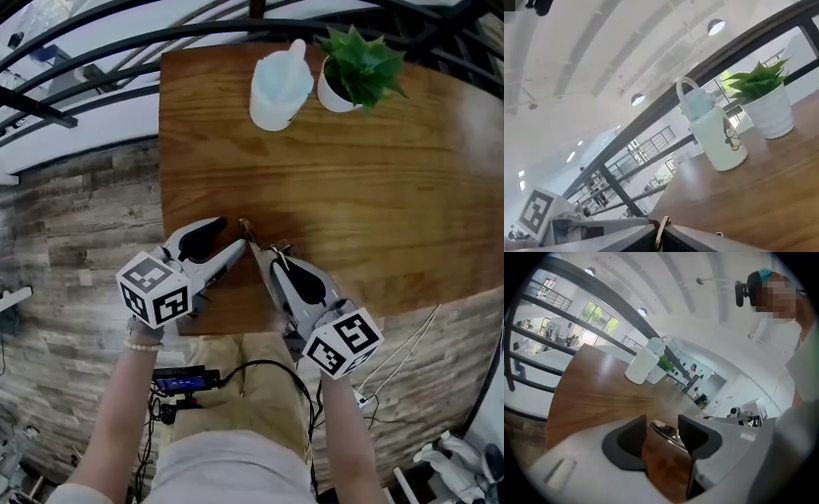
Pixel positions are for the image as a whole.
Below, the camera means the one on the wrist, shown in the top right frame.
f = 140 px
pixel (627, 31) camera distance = 3.708 meters.
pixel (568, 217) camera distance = 0.134 meters.
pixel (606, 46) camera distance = 3.701 meters.
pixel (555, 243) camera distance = 0.105 meters.
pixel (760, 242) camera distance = 0.099 meters.
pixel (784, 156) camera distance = 0.196 meters.
